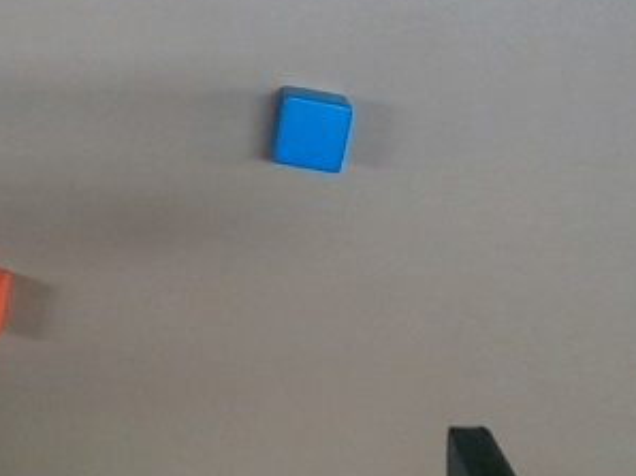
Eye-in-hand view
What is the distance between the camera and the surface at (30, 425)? ~70 centimeters
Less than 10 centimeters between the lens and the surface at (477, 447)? no
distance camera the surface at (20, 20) ~59 centimeters
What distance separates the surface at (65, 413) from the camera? ~70 centimeters
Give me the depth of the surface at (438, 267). ~67 centimeters
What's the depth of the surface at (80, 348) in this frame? ~68 centimeters
